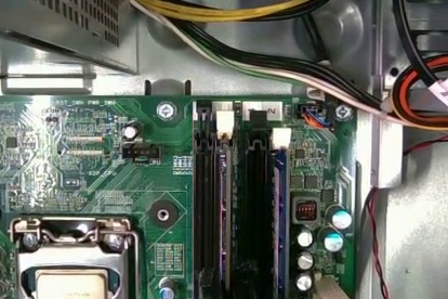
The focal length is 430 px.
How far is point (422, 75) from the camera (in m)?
0.120
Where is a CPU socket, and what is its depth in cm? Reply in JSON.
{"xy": [78, 263], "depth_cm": 17.5}
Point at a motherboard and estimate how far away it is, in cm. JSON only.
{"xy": [23, 221], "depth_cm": 17.7}
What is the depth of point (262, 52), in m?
0.183
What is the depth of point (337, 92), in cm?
16.9
